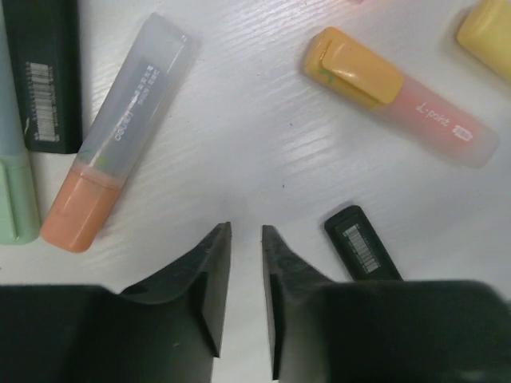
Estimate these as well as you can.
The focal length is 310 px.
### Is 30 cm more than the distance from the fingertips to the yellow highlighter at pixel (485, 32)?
yes

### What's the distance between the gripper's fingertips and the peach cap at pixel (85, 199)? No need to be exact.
Estimated at 8 cm.

